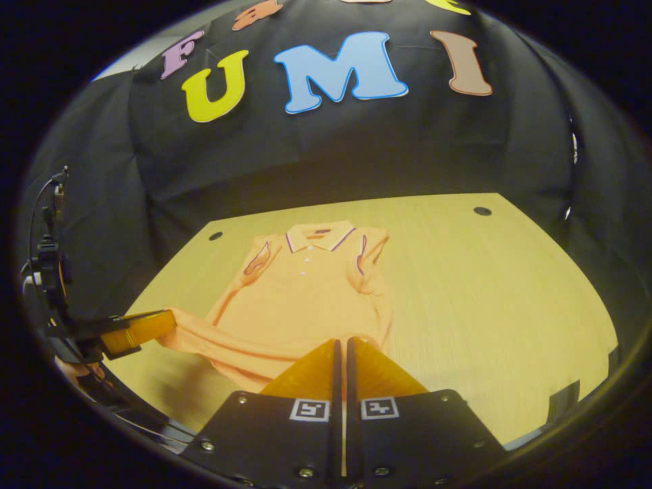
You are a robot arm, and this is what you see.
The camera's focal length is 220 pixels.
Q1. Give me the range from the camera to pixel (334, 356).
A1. 114mm.

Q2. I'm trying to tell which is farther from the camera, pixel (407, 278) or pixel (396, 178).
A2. Pixel (396, 178).

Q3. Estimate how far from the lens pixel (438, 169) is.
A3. 556mm.

